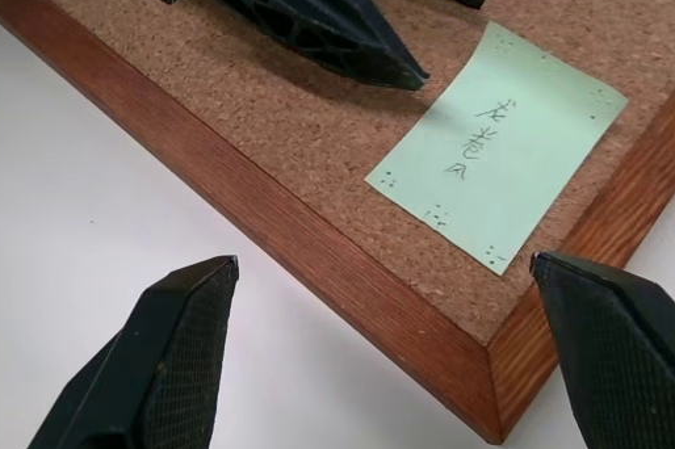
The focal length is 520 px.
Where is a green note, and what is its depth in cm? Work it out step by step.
Location: (485, 164)
Opposite edges: (439, 98), (562, 188)
Apparent span = √((562 - 439)² + (188 - 98)²) = 152 px
Actual span ≈ 4.9 cm
Distance from the camera = focal length × actual span / apparent span = 520 × 4.9 / 152 = 16.8 cm
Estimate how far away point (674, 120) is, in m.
0.167
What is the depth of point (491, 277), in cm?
15.3
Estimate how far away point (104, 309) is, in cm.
16.7
